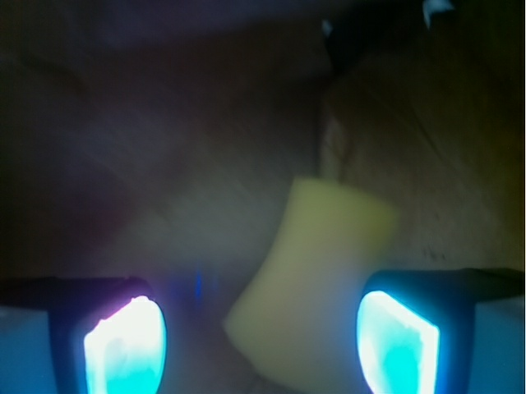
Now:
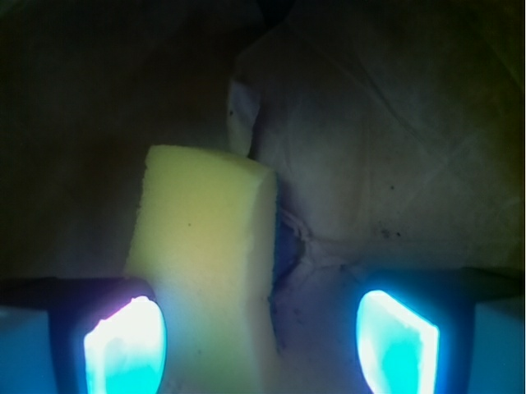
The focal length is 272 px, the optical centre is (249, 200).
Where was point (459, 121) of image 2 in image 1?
[490, 163]
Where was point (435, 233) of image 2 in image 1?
[472, 256]
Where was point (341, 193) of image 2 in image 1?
[396, 219]
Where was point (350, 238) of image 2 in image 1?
[404, 259]
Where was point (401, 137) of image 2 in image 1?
[444, 174]
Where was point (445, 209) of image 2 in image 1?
[479, 236]
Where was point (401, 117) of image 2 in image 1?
[445, 157]
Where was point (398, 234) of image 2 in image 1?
[443, 256]
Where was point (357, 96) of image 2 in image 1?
[411, 138]
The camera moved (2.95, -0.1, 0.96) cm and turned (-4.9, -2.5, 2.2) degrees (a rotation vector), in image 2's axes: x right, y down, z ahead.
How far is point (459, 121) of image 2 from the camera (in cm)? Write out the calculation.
Match in image 1: (490, 163)
Lens distortion: too large to triangulate
Depth: about 8.2 cm
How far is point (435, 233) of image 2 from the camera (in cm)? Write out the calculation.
Match in image 1: (472, 256)
Lens distortion: too large to triangulate
Depth: about 8.5 cm
